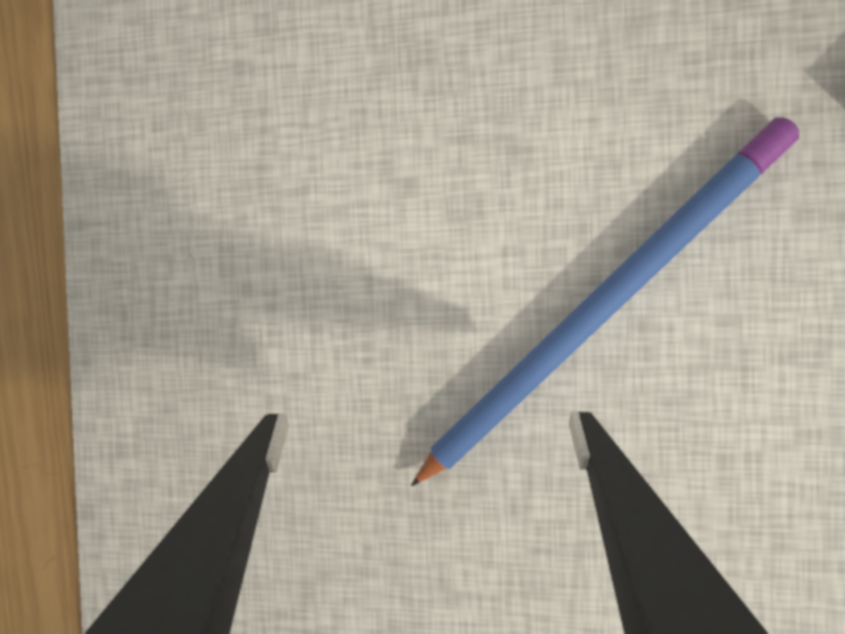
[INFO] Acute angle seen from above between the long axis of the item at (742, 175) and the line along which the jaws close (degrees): 45
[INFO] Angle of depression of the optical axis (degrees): 78
